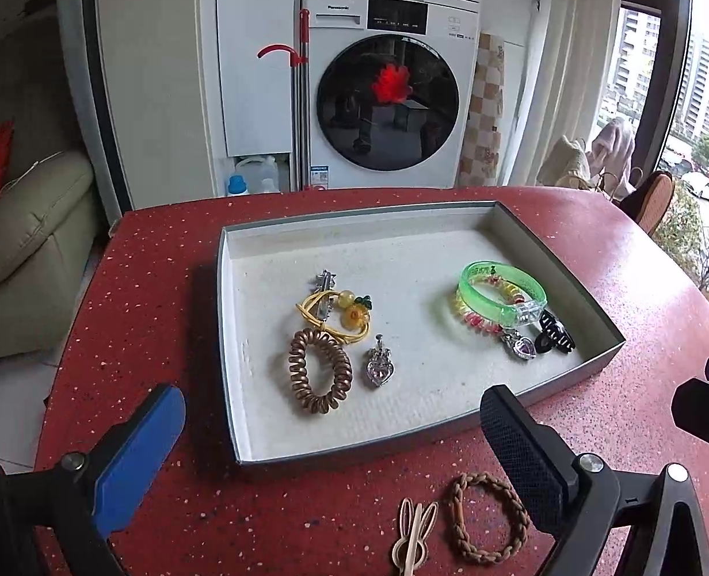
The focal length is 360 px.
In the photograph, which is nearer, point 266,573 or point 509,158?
point 266,573

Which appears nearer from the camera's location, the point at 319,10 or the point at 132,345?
the point at 132,345

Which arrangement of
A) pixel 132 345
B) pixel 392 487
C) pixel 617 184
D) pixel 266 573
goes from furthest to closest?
pixel 617 184 > pixel 132 345 > pixel 392 487 > pixel 266 573

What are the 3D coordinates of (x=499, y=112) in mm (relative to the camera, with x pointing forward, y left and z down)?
(1180, -575, -675)

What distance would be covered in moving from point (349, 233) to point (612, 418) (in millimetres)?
282

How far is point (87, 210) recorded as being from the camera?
0.757m

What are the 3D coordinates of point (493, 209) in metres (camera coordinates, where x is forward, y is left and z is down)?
(0.362, -0.153, -0.085)

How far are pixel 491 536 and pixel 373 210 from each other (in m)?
0.279

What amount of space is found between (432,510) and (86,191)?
1.026 meters

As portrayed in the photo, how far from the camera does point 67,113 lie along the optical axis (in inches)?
28.57

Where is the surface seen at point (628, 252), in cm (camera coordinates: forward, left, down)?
(38.0, -37.9, -4.7)

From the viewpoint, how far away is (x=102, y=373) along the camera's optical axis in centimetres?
21.2

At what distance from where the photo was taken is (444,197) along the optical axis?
43.2 cm

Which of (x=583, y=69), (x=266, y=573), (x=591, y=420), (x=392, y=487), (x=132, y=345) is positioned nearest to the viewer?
(x=266, y=573)

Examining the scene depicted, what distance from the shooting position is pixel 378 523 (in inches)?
6.33

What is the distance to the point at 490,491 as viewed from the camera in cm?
17.4

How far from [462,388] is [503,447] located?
0.459 feet

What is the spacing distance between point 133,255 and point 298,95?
707mm

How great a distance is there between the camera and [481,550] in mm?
142

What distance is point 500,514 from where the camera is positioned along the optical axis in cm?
16.3

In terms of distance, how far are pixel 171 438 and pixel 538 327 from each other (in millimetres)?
274

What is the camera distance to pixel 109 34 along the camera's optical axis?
1.684 feet

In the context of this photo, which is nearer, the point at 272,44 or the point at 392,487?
the point at 392,487
